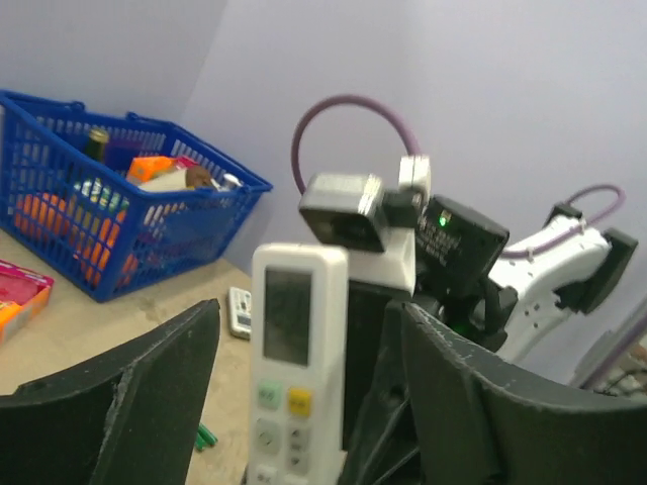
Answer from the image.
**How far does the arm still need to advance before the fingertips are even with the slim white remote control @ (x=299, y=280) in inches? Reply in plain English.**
Roughly 0.3 inches ahead of the tips.

